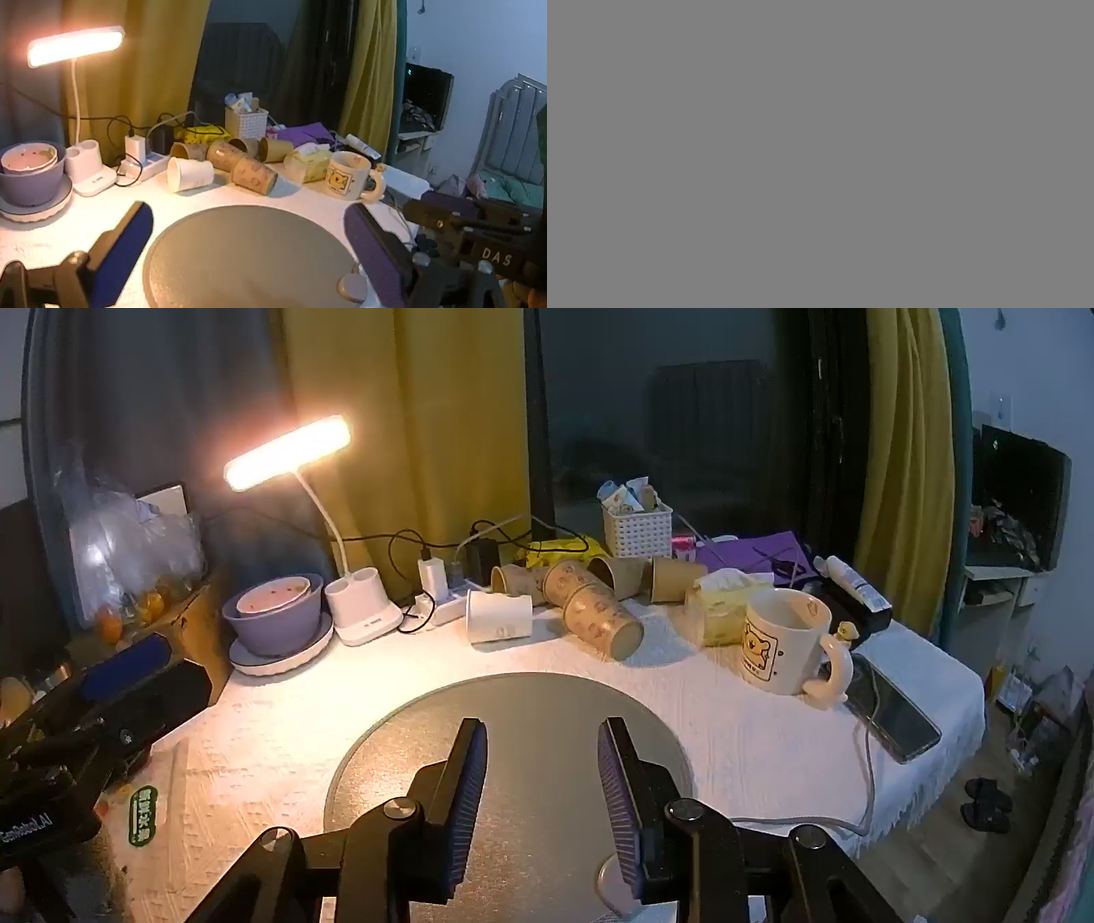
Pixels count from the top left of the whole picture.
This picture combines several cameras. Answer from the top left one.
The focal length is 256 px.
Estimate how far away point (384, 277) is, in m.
0.08
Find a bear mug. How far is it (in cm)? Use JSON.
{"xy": [349, 176], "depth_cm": 51.2}
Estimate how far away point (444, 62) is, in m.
1.61
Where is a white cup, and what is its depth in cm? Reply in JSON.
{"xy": [189, 175], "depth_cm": 49.2}
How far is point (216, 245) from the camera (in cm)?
36.9
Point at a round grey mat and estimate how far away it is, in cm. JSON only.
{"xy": [248, 284], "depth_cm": 30.0}
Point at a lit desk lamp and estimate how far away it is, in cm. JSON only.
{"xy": [74, 46], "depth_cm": 28.7}
